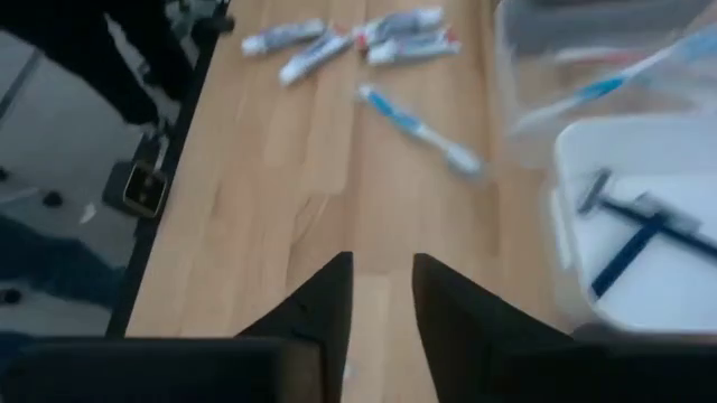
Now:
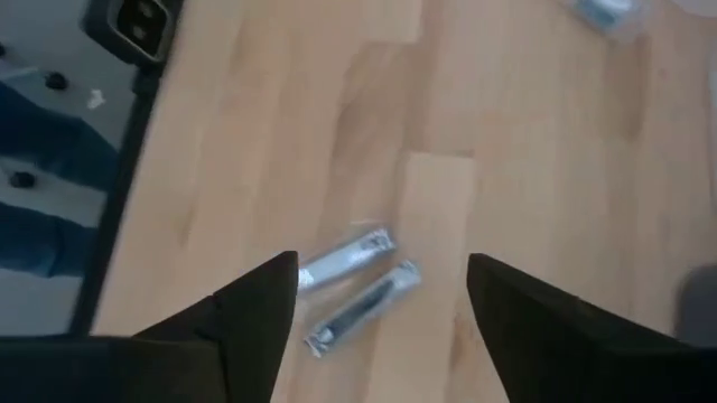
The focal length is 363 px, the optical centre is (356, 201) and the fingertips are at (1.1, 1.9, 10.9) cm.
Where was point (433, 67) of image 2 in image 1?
[355, 210]
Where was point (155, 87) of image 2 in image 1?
[152, 232]
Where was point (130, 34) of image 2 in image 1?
[137, 199]
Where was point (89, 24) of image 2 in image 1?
[107, 196]
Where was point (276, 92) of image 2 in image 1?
[244, 232]
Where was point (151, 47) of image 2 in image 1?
[151, 205]
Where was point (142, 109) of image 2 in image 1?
[142, 248]
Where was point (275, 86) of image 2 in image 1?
[243, 228]
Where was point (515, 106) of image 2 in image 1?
[414, 236]
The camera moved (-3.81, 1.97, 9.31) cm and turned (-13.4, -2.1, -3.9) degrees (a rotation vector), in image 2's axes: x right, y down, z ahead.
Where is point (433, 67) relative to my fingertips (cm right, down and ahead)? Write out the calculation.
In image 1: (355, 210)
Lens distortion: small
Corrected for the turn = (355, 210) rotated by (13.4, 2.1, 3.9) degrees = (371, 124)
Shift in x = 371 - 433 = -62 px
Pixels from centre = 371 - 356 = 15 px
Depth = (focal length * move right - pixels from centre * move ahead) / shift = (363 * (-3.81) - 15 * 9.31) / (-62) = (-1383.03 - 139.65) / (-62) = -1522.68 / (-62) = 24.6 cm
Right of the camera = (x - centre x) * depth / focal length = (433 - 356) * 24.6 / 363 = 5.2 cm
Down from the camera = (y - centre y) * depth / focal length = (67 - 201) * 24.6 / 363 = -9.1 cm
Offset = (right, down, depth) - fingertips = (5.2, -9.1, 24.6) - (1.1, 1.9, 10.9) = (4.1, -11.0, 13.7) cm
Between the fingers? no
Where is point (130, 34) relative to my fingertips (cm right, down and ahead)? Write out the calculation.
In image 1: (137, 199)
Lens distortion: small
Corrected for the turn = (137, 199) rotated by (13.4, 2.1, 3.9) degrees = (151, 99)
Shift in y = 99 - 34 = 65 px
Pixels from centre = 99 - 201 = -102 px
Depth = (focal length * move down - pixels from centre * move ahead) / shift = (363 * 1.97 - (-102) * 9.31) / 65 = (715.11 - (-949.62)) / 65 = 1664.73 / 65 = 25.6 cm
Right of the camera ≈ -16.2 cm
Down from the camera ≈ -12.0 cm
Offset = (right, down, depth) - fingertips = (-16.2, -12.0, 25.6) - (1.1, 1.9, 10.9) = (-17.3, -13.9, 14.7) cm
Between the fingers? no
